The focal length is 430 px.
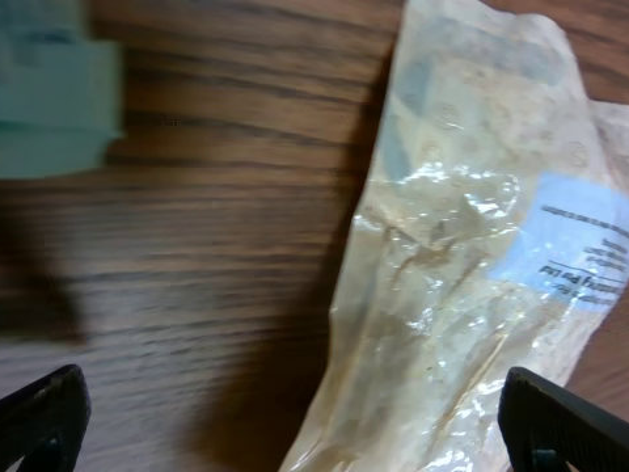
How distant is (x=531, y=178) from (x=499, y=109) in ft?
0.069

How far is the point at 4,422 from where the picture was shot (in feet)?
0.218

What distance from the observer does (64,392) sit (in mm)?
84

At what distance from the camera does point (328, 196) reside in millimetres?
119

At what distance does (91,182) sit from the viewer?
9.0cm

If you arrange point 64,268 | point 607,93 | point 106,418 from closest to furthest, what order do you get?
point 64,268
point 106,418
point 607,93

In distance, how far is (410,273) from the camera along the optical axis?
0.400 ft

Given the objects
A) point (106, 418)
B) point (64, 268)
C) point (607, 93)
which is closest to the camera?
point (64, 268)

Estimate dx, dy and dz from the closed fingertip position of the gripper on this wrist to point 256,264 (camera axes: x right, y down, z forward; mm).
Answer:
(-11, -27, 23)

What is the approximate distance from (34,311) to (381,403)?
0.321 feet

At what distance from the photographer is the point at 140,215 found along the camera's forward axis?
0.098m

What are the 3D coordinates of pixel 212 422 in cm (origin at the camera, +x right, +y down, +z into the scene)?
(-3.2, 5.9, 13.4)

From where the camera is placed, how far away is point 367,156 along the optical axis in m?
0.120

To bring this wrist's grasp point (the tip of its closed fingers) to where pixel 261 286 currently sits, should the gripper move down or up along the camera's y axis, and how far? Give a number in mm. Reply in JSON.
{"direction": "up", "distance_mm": 20}

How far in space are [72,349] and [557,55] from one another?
0.504 ft

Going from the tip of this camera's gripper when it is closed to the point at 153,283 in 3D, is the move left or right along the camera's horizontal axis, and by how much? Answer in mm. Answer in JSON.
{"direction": "left", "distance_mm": 36}

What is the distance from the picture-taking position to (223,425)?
136 millimetres

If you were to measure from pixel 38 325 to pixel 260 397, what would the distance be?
0.231ft

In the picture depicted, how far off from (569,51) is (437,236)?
0.221 feet

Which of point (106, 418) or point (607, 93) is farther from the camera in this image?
point (607, 93)

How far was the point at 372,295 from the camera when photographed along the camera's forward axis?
0.123 metres

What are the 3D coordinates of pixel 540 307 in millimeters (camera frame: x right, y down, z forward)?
(70, 22, 135)

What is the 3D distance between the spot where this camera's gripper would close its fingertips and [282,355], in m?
0.041

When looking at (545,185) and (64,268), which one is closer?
(64,268)

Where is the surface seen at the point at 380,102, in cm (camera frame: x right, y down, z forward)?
(1.8, -3.6, 11.5)

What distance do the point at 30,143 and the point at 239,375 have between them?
93 mm

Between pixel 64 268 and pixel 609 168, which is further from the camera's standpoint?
pixel 609 168
